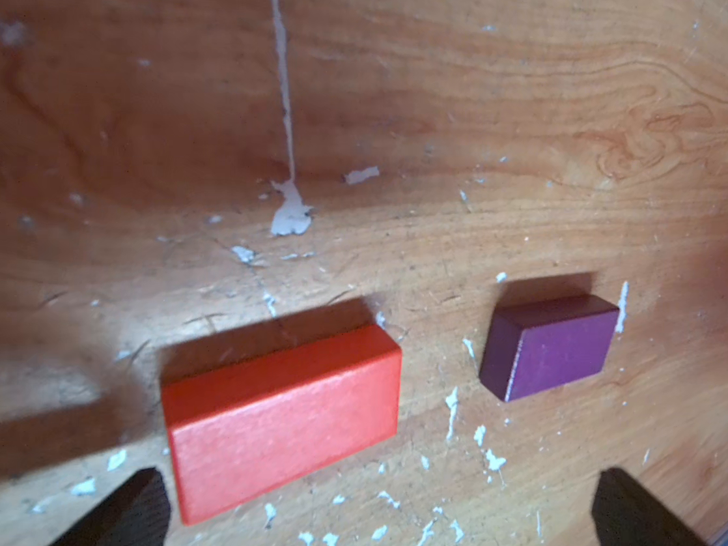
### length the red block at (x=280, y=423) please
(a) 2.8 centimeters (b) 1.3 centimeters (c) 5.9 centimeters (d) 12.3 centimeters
(c) 5.9 centimeters

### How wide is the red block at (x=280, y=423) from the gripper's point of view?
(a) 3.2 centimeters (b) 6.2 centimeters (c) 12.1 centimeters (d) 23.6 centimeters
(a) 3.2 centimeters

